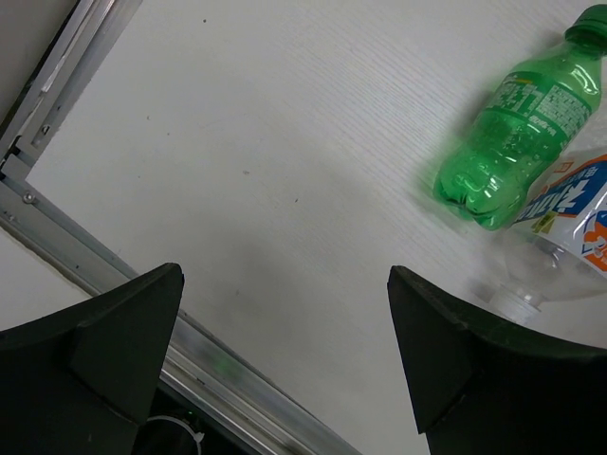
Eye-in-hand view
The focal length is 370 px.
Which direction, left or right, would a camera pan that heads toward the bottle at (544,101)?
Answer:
Right
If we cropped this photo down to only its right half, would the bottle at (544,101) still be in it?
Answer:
Yes
